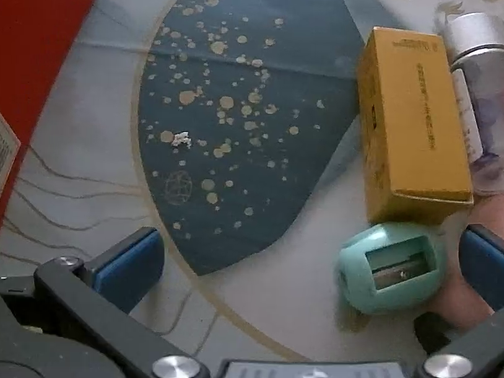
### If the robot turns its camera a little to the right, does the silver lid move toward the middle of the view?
yes

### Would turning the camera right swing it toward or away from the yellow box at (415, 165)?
toward

